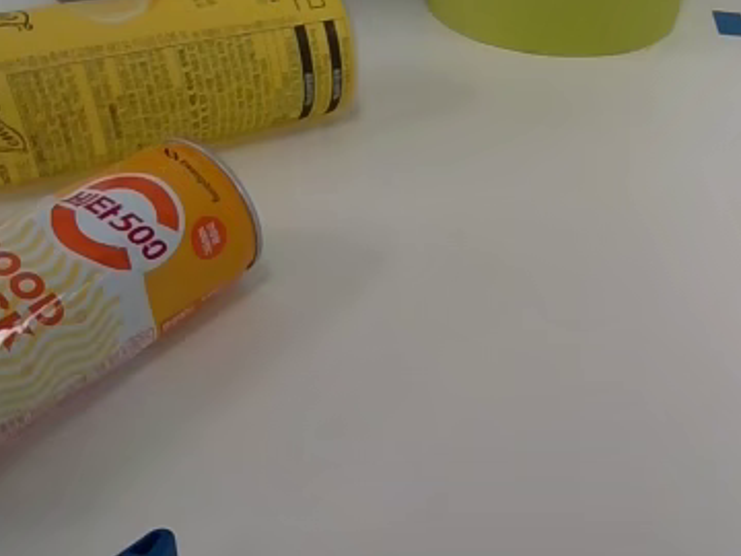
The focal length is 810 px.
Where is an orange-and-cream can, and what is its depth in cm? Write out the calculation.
Location: (68, 293)
Opposite edges: (43, 203), (137, 351)
Span in pixels = sqrt((137 - 43)^2 + (351 - 203)^2) = 175 px
Actual span ≈ 5.0 cm
Distance = focal length * actual span / span in pixels = 810 * 5.0 / 175 = 23.1 cm
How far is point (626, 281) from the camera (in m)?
0.307
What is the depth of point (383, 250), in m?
0.312
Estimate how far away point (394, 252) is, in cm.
31.1
